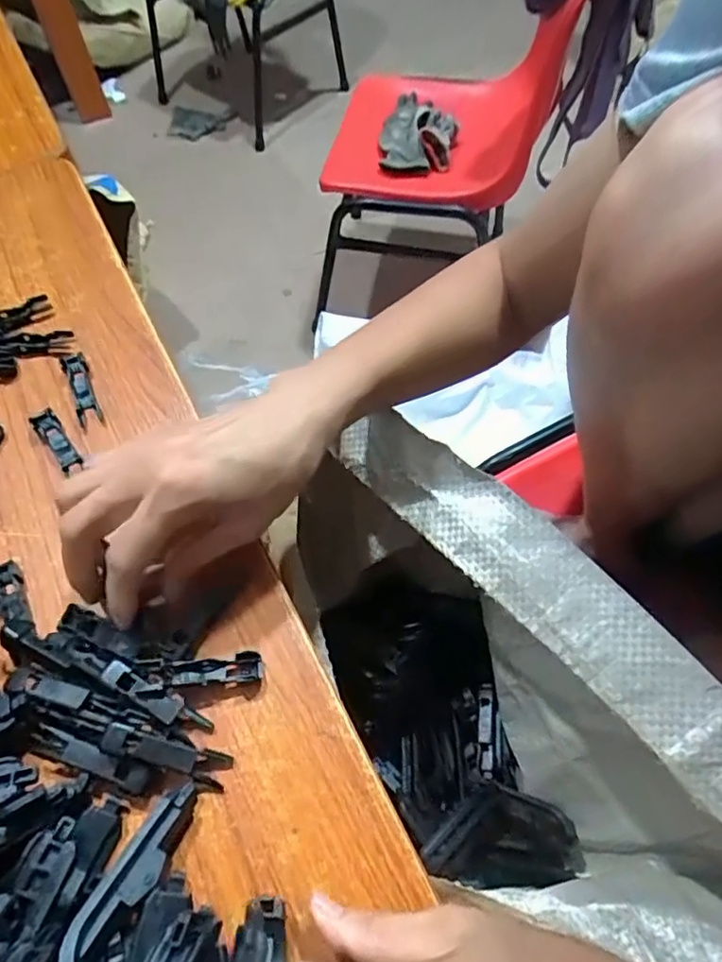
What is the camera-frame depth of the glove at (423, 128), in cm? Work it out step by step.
Opposite edges: (412, 92), (412, 173)
Real size across the view ≈ 14.0 cm
Apparent size = 173 - 92 = 81 px
Focal length ≈ 590 px
Distance = focal length * real size / apparent size = 590 * 14.0 / 81 = 102.0 cm
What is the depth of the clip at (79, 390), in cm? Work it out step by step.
Opposite edges: (62, 356), (85, 428)
Real size across the view ≈ 4.6 cm
Apparent size = sqrt((85 - 62)^2 + (428 - 356)^2) = 76 px
Distance = focal length * real size / apparent size = 590 * 4.6 / 76 = 35.7 cm
